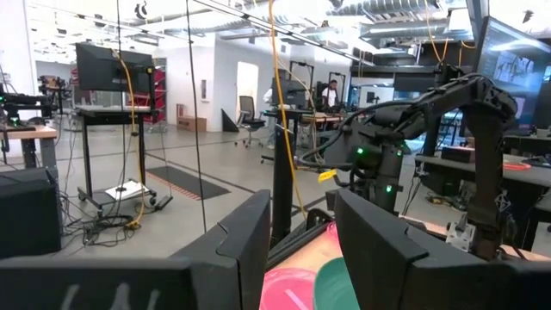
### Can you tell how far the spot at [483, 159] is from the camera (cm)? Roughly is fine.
About 60 centimetres.

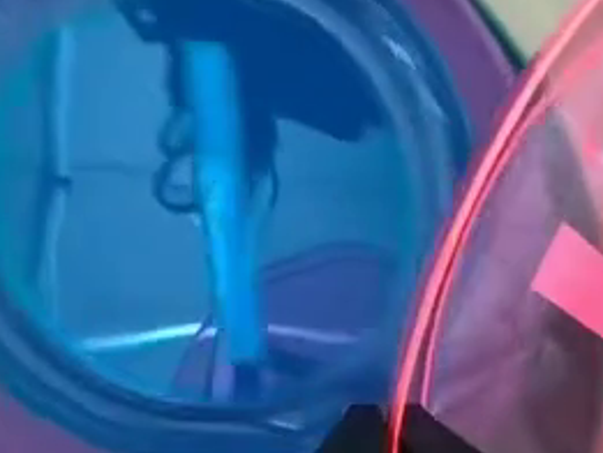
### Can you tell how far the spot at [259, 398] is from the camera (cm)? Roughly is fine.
About 20 centimetres.

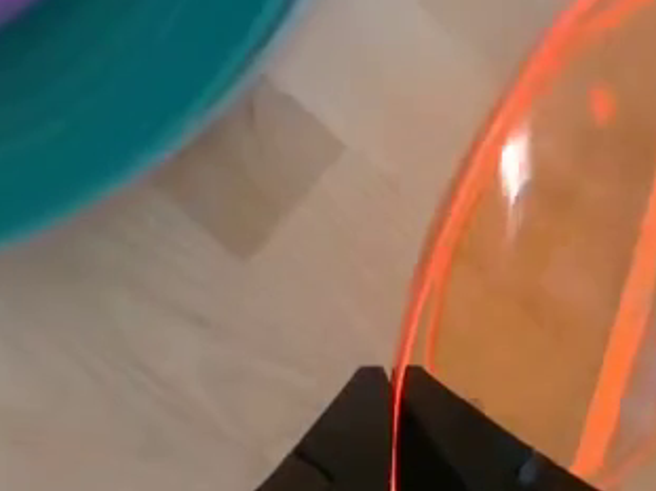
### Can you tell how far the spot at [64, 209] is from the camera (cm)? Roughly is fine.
About 17 centimetres.

